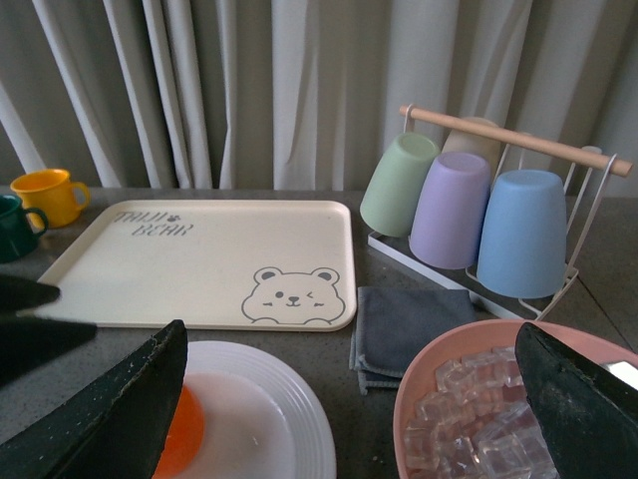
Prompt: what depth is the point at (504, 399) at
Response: I'd say 0.285 m.

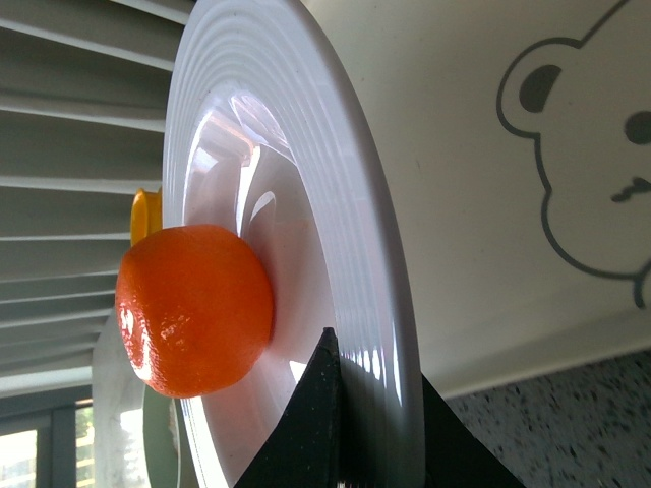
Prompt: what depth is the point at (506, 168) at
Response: I'd say 0.156 m.

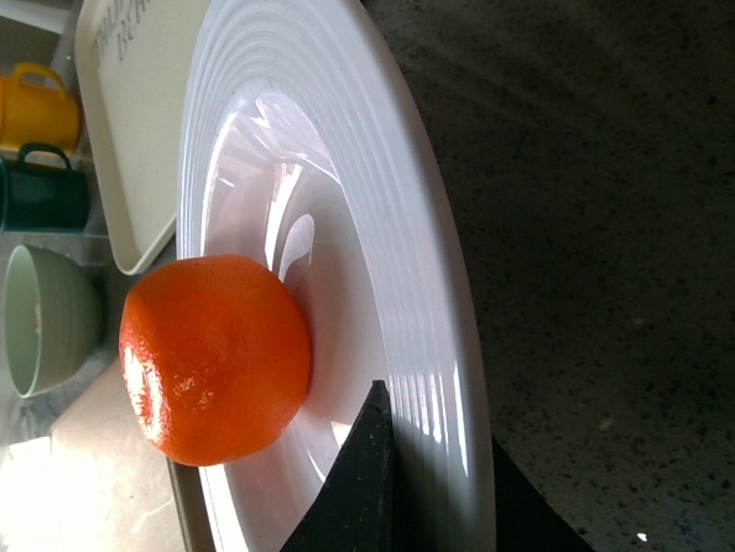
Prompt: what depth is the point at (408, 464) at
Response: I'd say 0.075 m.

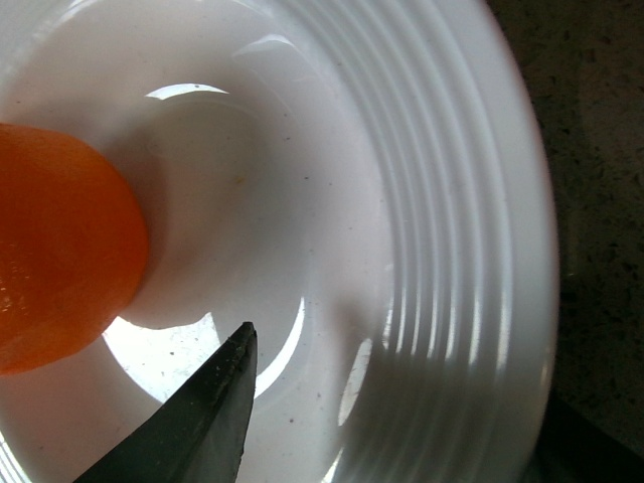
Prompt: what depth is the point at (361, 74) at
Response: I'd say 0.080 m.

